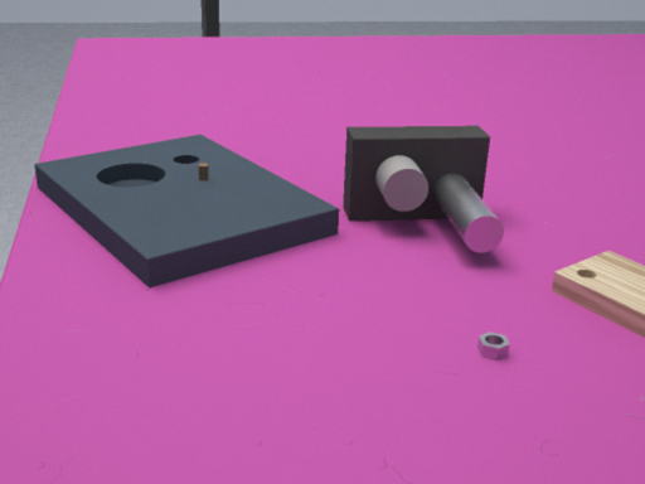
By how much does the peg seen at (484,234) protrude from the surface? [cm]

7 centimetres

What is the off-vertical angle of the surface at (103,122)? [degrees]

90°

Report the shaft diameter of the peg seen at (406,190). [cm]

3 centimetres

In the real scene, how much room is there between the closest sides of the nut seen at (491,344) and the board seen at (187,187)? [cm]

14 centimetres

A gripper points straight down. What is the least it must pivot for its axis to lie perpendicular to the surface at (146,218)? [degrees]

0°

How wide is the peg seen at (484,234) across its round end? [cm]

2 centimetres

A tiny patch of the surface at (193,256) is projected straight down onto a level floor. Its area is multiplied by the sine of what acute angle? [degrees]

0°

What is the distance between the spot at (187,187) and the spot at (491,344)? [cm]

23 centimetres

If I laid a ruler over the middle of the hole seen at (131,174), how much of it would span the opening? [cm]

4 centimetres

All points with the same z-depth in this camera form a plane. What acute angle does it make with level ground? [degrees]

65°

